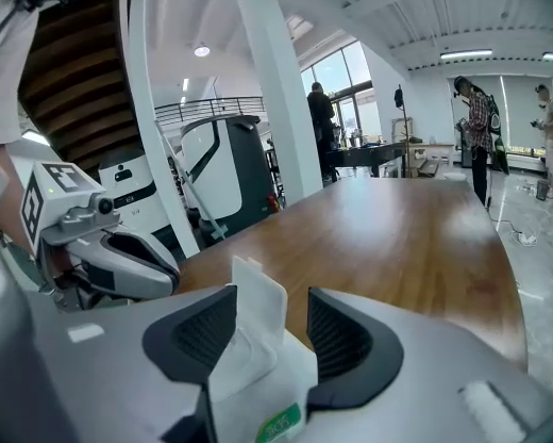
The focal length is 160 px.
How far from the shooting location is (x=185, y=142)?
1.090m

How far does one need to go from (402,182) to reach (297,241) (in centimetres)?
57.0

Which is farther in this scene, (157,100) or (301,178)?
(157,100)

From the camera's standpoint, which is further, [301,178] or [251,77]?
[251,77]

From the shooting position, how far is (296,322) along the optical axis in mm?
190

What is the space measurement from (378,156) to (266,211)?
104.4 centimetres

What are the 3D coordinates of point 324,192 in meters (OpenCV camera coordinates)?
(0.210, -0.125, 0.672)

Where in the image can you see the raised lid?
(256, 307)

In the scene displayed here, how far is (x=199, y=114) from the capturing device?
496.5 cm

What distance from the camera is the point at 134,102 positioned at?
570mm

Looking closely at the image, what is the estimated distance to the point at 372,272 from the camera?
0.232 meters

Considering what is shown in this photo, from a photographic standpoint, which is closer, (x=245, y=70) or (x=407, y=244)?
(x=407, y=244)

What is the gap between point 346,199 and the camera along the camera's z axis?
0.546m

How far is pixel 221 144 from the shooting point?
1144mm

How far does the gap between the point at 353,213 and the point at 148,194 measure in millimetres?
1668

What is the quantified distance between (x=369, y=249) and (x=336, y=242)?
7.1 cm

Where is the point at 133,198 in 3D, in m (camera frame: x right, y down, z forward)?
(-1.320, -0.191, 1.167)

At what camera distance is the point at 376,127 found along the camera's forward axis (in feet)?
15.229
